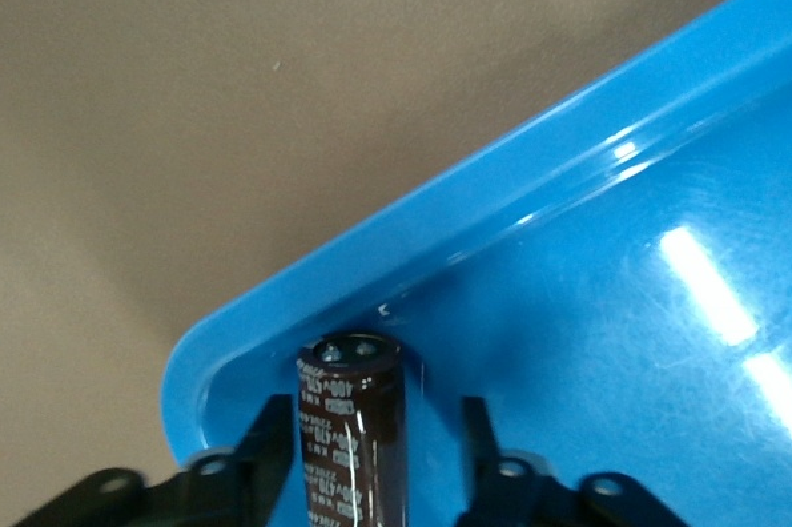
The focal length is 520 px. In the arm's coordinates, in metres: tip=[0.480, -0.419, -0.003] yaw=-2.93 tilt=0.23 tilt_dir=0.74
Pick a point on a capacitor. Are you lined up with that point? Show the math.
Capacitor: at (353, 441)
Going straight down, the gripper lands at: (375, 440)
Gap right in the image ≈ 0.003 m
Gap up in the image ≈ 0.017 m
Image right, in the arm's axes = (cos(yaw), sin(yaw)) = (cos(-2.93), sin(-2.93)) = (-0.978, -0.210)
Image up, in the arm's axes = (-sin(yaw), cos(yaw)) = (0.210, -0.978)
Move = gap right * image right + gap up * image up = 0.003 * (-0.978, -0.210) + 0.017 * (0.210, -0.978) = (0.001, -0.017) m
Target = tip + move = (0.480, -0.419) + (0.001, -0.017) = (0.481, -0.436) m
Length of the move = sqrt(0.001^2 + (-0.017)^2) = 0.017 m
Lined up (within 0.02 m)? 0.017 < 0.02, so yes
